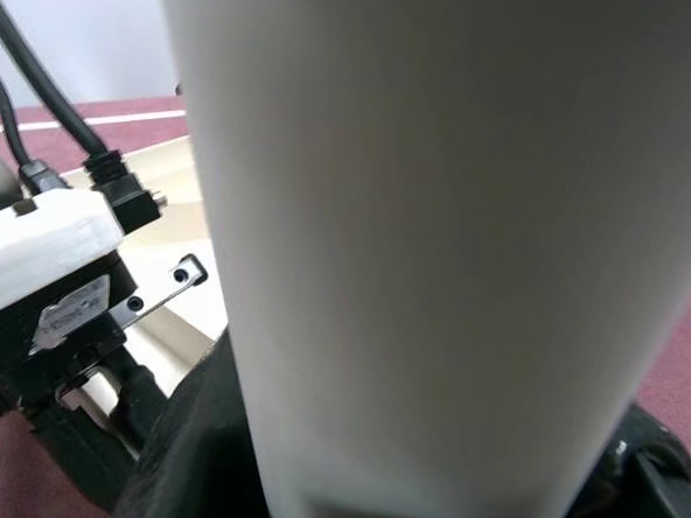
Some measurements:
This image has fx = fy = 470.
A straight line from the spot at (667,208) to the leg at pixel (430,236) would be 2.3 centimetres long.
Depth comparison of the spot at (667,208) and the spot at (63,396): the farther is the spot at (63,396).
Taking depth into account, the spot at (326,9) and the spot at (339,428) are 4.5 centimetres apart.
The leg at pixel (430,236) has a depth from the camera of 4.5 centimetres.
The spot at (326,9) lies at roughly 4.0 centimetres from the camera.
The distance from the camera to the spot at (321,85) is 4.2 centimetres.
The spot at (196,398) sits 6.0 centimetres from the camera.
The depth of the spot at (451,410) is 5.3 centimetres.
